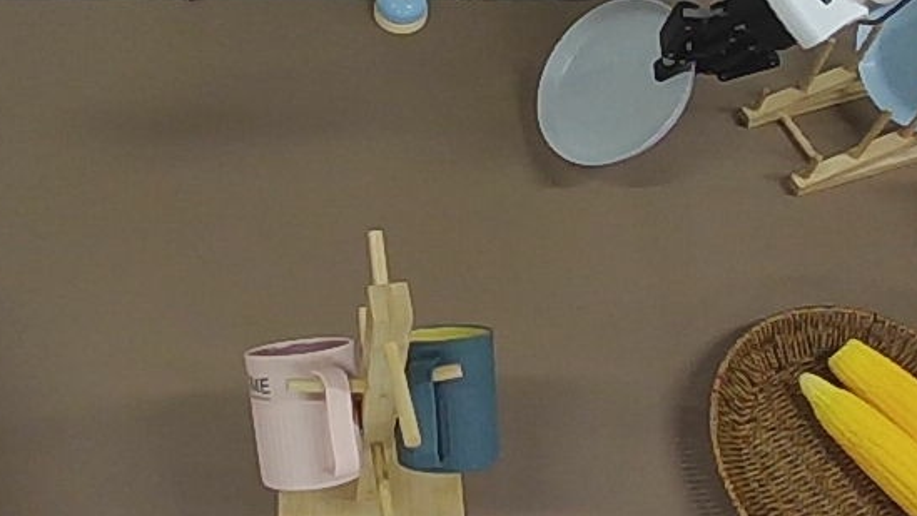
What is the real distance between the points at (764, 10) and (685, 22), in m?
0.07
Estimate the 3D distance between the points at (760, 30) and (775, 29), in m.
0.01
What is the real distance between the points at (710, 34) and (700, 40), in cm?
3.0
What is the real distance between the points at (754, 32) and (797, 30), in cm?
7.8
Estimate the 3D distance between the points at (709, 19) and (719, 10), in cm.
1.1
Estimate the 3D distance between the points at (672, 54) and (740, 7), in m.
0.08
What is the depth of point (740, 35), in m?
0.96
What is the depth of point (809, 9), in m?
0.83
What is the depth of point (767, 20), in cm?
90.4
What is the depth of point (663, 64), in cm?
101.4
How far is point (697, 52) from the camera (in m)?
0.98
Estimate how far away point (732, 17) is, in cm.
93.0
